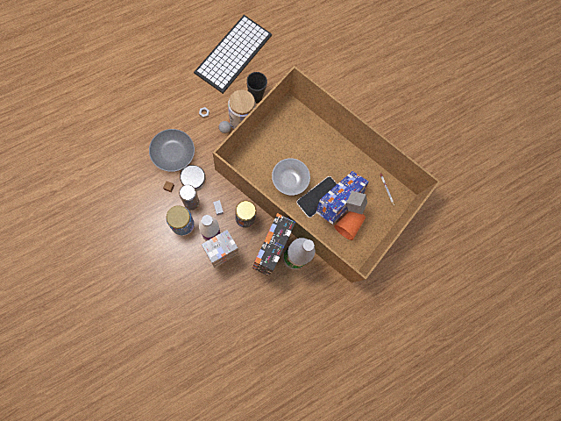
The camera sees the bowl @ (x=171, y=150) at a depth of 5.0 feet.
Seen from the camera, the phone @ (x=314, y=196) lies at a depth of 5.0 feet.
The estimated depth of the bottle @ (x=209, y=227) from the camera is 4.2 feet.
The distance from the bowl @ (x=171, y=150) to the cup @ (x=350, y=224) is 2.2 feet.
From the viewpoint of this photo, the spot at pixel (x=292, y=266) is 4.6 feet away.
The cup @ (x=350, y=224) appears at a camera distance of 4.8 feet.
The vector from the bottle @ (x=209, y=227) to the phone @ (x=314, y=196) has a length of 1.4 feet.
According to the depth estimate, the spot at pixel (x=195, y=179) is 4.8 feet from the camera.
